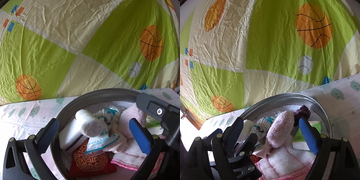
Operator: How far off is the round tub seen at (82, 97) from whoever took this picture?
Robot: ~237 mm
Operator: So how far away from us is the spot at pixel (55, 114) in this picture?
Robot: ~273 mm
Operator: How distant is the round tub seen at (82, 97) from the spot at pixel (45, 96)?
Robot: ~212 mm
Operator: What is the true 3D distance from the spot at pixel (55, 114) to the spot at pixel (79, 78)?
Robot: ~161 mm
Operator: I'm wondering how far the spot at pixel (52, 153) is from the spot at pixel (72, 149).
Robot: ~41 mm
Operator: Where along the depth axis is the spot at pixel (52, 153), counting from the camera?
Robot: ~97 mm
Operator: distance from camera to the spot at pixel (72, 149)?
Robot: ~126 mm
